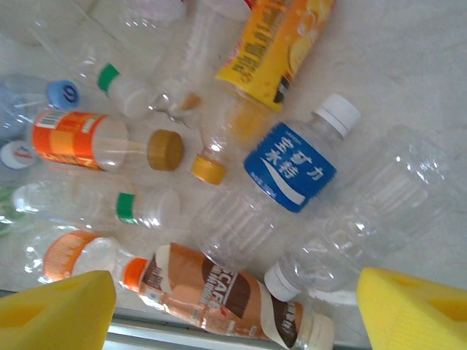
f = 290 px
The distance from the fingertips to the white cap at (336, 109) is 16.3 cm.
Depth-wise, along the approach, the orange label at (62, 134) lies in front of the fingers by 20.1 cm.
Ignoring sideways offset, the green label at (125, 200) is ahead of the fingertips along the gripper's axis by 16.2 cm.
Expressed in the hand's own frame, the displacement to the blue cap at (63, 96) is 18.5 cm to the left, 1.3 cm up and 24.9 cm forward.
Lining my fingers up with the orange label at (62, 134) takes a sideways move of 16.8 cm to the left.
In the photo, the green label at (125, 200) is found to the left of the gripper.
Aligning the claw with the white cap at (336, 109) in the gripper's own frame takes 7.6 cm to the right and 2.3 cm up.
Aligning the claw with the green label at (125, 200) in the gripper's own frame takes 10.0 cm to the left and 6.7 cm down.
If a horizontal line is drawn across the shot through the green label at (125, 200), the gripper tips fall below it.
